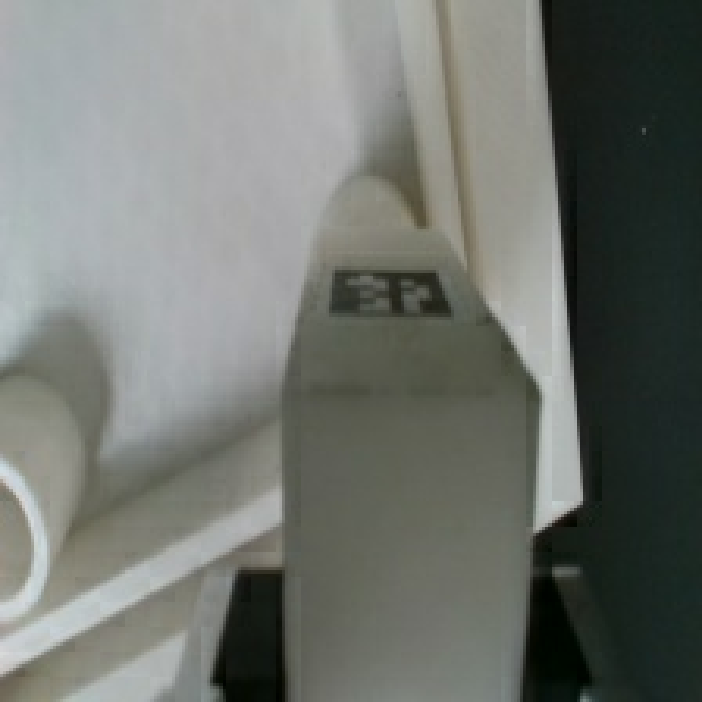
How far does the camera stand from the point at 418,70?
4.61 inches

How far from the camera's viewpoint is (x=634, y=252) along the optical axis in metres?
0.16

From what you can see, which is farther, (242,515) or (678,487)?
(678,487)

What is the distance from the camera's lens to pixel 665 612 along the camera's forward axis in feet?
0.64

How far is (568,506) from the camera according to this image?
0.477 feet

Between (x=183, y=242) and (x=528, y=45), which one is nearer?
(x=528, y=45)

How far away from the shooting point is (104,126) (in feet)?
0.46

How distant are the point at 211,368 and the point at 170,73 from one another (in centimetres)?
5.1

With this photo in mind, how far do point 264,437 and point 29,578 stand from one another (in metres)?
0.07

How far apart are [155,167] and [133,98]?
0.038 feet

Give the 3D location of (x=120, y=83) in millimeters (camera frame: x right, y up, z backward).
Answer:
(-65, 41, -138)

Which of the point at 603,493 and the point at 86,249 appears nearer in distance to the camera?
the point at 86,249

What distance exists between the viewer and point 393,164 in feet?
0.48

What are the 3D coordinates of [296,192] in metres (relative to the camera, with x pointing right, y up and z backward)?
(-0.018, 0.026, -0.147)

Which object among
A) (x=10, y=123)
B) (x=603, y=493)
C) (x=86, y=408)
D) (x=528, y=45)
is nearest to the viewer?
(x=528, y=45)

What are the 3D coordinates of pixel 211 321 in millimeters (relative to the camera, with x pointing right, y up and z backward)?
(-45, 4, -155)

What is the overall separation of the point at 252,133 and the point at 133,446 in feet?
0.23

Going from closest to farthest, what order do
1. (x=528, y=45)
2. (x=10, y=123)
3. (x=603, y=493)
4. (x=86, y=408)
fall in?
(x=528, y=45)
(x=10, y=123)
(x=86, y=408)
(x=603, y=493)

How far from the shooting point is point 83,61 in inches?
5.35

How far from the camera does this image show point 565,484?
0.14 m

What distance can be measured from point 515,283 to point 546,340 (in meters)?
0.01

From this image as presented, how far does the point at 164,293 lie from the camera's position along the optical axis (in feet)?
0.50

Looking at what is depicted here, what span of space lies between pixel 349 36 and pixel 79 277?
90mm
